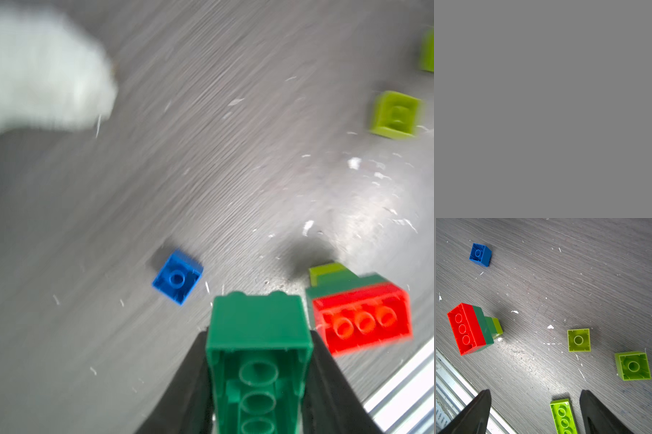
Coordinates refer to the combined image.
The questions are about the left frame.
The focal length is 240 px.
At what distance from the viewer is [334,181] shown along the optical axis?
0.729ft

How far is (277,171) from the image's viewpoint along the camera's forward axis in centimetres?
22.5

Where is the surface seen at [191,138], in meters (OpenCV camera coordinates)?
(-0.021, -0.068, 0.228)

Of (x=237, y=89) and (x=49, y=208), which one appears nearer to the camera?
(x=237, y=89)

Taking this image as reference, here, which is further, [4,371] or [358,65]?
[4,371]

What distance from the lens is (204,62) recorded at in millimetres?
220

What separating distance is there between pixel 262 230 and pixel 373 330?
4.59 inches

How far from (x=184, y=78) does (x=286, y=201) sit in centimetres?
14.1

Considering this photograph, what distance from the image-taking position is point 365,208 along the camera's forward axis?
0.222m

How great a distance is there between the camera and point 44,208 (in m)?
0.243

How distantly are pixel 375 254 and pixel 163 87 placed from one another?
0.828 ft

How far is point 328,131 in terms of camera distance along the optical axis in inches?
8.59

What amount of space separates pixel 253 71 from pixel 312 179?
10.9cm

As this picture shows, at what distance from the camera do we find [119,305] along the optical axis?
0.247 m

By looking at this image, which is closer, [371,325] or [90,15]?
[371,325]

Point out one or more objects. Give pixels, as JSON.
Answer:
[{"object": "dark green brick", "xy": [255, 375]}]

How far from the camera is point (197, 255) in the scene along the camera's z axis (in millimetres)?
238

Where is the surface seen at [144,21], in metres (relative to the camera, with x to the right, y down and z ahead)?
(-0.061, -0.161, 0.221)
